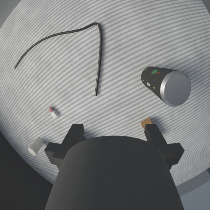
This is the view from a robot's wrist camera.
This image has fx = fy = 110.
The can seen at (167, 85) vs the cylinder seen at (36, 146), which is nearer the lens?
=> The can, I think.
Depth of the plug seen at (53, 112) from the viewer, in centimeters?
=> It's 30.0 cm away.
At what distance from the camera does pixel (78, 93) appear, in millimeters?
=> I'd say 282 mm.
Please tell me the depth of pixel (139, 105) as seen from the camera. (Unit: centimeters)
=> Its depth is about 27.7 cm.
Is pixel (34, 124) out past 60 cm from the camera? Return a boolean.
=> false
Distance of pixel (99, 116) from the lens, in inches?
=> Approximately 11.9 in.
